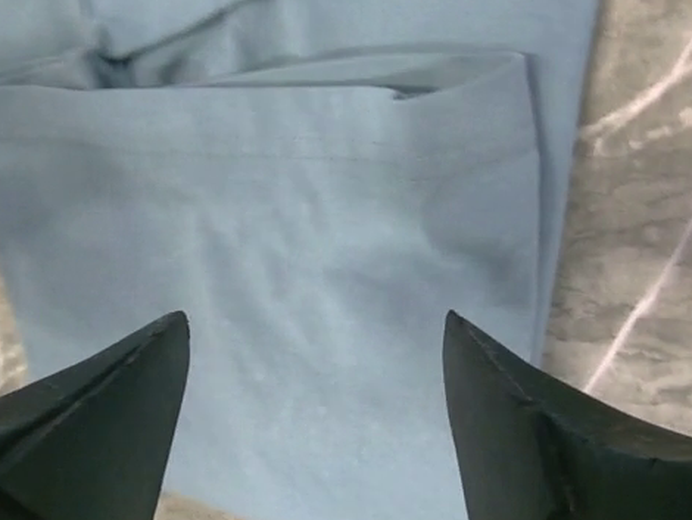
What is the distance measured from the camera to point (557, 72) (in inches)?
6.38

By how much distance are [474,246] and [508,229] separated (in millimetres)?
13

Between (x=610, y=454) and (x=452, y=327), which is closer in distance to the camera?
(x=610, y=454)

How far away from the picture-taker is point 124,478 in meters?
0.104

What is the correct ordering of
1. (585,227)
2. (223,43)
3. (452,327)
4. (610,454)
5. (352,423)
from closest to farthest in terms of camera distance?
(610,454)
(452,327)
(585,227)
(223,43)
(352,423)

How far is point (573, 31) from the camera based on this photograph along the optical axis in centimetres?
15.7

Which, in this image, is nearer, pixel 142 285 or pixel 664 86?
pixel 664 86

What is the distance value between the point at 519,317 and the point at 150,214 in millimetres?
157

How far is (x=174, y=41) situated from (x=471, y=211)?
4.95 inches

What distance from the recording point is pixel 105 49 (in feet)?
0.733

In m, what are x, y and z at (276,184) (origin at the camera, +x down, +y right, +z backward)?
(-0.028, -0.026, -0.216)

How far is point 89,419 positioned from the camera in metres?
0.089

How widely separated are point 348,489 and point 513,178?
0.514 ft

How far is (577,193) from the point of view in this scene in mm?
173

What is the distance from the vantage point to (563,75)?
162 millimetres

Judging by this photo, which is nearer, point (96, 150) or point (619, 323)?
point (619, 323)

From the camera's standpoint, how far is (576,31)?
0.516 ft

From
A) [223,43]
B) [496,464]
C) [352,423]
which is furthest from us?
[352,423]

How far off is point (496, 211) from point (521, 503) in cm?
11.3

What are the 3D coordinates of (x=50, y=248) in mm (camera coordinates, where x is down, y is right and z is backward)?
(-6, -148, -285)

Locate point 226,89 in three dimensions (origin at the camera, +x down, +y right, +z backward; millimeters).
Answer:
(-63, -44, -210)

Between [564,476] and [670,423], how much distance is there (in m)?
0.140

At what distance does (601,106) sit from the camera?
162mm
